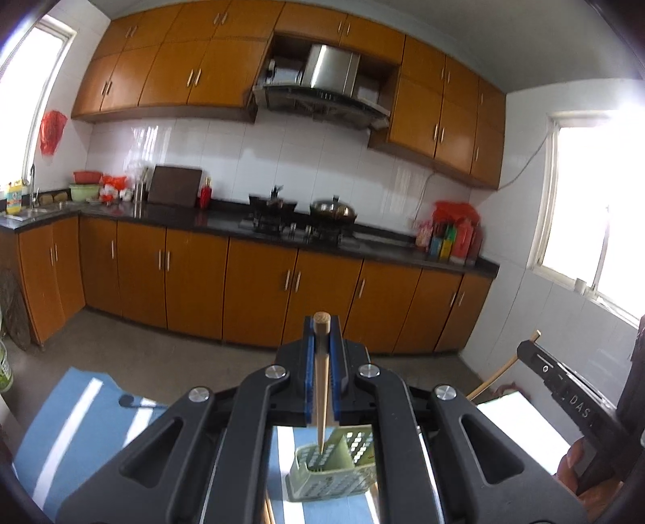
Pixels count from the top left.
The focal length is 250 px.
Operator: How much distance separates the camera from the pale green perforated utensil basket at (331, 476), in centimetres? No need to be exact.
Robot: About 19 cm
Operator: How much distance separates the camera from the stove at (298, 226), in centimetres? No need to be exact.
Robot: About 151 cm
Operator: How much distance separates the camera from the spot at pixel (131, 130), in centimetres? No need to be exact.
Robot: About 136 cm
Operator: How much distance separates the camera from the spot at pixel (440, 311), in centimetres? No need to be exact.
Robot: About 159 cm
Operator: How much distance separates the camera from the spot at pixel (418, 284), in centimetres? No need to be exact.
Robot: About 149 cm
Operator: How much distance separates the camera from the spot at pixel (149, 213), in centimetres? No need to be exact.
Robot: About 122 cm
